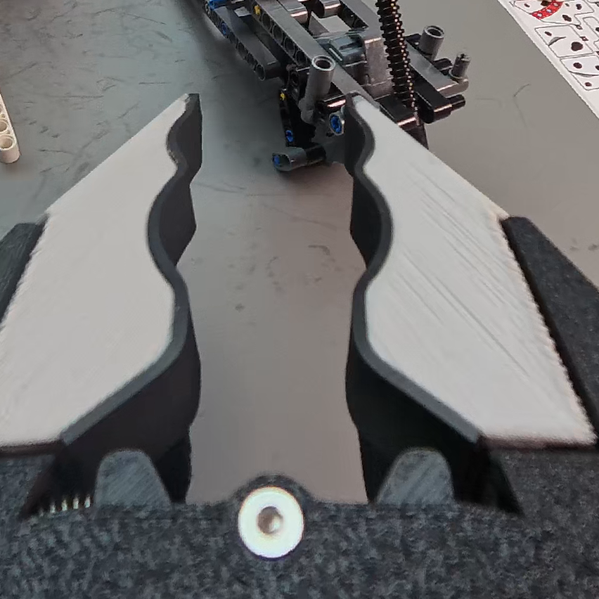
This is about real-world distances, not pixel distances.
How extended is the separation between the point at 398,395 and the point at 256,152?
0.537 ft

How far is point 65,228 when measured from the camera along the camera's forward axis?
0.090 metres

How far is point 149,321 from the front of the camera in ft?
0.255

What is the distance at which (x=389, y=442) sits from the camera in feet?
0.269

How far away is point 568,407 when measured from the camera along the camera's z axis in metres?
0.072

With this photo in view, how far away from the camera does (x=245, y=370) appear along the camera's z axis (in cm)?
18.7

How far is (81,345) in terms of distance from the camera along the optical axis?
7.5cm

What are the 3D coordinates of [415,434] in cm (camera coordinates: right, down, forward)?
(1.4, 1.5, 7.6)

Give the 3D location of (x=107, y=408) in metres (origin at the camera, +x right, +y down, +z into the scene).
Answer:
(-0.022, 0.011, 0.069)

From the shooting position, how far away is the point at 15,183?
0.627ft

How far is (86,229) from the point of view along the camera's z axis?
0.296ft

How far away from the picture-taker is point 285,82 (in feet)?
0.708

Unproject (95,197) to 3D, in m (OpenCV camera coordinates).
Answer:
(-0.036, -0.018, 0.096)
